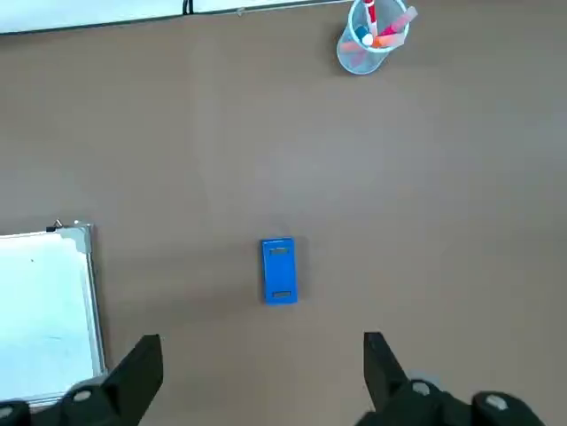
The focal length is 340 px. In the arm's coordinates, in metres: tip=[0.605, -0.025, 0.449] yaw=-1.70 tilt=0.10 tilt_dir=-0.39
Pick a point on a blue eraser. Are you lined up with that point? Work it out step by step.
Blue eraser: at (278, 250)
Going straight down, the gripper lands at: (273, 244)
Gap right in the image ≈ 0.007 m
Gap up in the image ≈ -0.010 m
Image right, in the arm's axes = (cos(yaw), sin(yaw)) = (cos(-1.70), sin(-1.70)) = (-0.129, -0.992)
Image up, in the arm's axes = (-sin(yaw), cos(yaw)) = (0.992, -0.129)
Move = gap right × image right + gap up × image up = 0.007 × (-0.129, -0.992) + (-0.010) × (0.992, -0.129) = (-0.011, -0.006) m
Target = tip + move = (0.605, -0.025) + (-0.011, -0.006) = (0.594, -0.031) m
Length of the move = √((-0.011)² + (-0.006)²) = 0.013 m
Lined up (within 0.02 m)? 0.013 < 0.02, so yes
